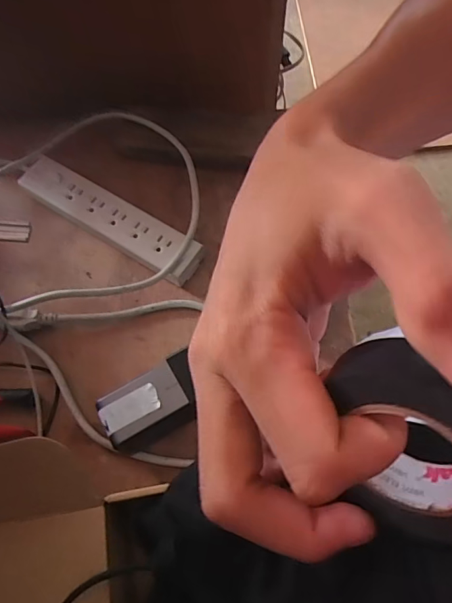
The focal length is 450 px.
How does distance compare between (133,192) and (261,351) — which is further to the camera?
(133,192)

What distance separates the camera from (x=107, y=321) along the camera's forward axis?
1.617ft

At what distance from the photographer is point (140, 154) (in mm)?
550

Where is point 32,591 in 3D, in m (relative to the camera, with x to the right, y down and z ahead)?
(-0.154, 0.230, 0.355)

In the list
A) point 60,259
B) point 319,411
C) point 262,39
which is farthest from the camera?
point 262,39

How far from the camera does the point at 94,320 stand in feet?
1.612

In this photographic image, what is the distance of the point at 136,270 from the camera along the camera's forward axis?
1.698 ft

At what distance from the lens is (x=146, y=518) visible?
15.94 inches

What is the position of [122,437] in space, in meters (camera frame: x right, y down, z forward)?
(-0.090, 0.118, 0.389)

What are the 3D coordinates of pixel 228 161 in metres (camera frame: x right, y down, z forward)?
(0.004, -0.170, 0.545)

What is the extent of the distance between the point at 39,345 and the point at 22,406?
6.5 centimetres

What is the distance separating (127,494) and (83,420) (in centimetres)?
11.0

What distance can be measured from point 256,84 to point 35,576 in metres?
0.802

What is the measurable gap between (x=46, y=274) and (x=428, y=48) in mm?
440

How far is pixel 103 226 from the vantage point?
0.514 metres

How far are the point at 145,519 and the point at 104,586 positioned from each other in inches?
2.72

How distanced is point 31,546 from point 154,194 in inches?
14.73

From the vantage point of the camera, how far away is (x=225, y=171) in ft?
1.811

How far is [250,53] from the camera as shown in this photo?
75.7cm

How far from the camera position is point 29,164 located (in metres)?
0.557

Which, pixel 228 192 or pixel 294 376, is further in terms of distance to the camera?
pixel 228 192

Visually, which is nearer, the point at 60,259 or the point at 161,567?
the point at 161,567

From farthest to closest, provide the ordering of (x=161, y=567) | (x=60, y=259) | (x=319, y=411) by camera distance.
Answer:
(x=60, y=259), (x=161, y=567), (x=319, y=411)
